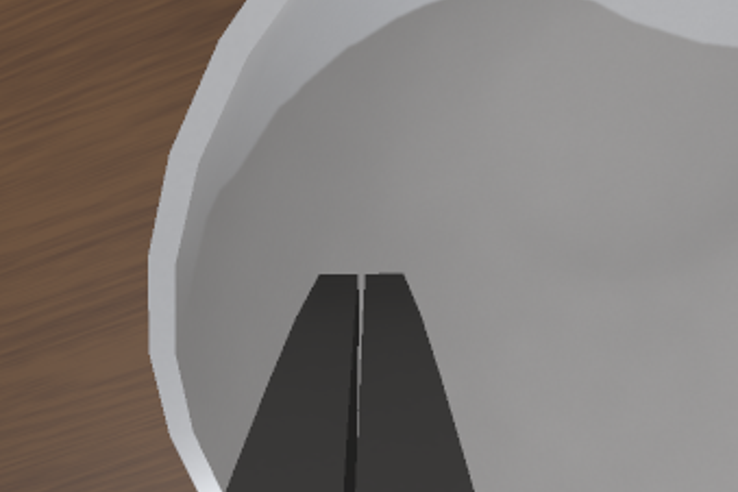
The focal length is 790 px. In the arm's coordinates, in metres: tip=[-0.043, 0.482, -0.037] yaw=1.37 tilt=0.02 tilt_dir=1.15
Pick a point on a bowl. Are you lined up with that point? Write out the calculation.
Bowl: pixel (697, 164)
Where the gripper would land: (360, 139)
Gap right in the picture ≈ 0.063 m
Gap up in the picture ≈ -0.013 m
Picture right, in the arm's axes = (cos(yaw), sin(yaw)) = (cos(1.37), sin(1.37)) = (0.199, 0.980)
Picture up, in the arm's axes = (-sin(yaw), cos(yaw)) = (-0.980, 0.199)
Move = gap right * picture right + gap up * picture up = 0.063 * (0.199, 0.980) + (-0.013) * (-0.980, 0.199) = (0.025, 0.059) m
Target = tip + move = (-0.043, 0.482) + (0.025, 0.059) = (-0.018, 0.541) m
Distance to move = sqrt(0.025^2 + 0.059^2) = 0.064 m
Lined up (within 0.02 m)? 0.064 >= 0.02, so no
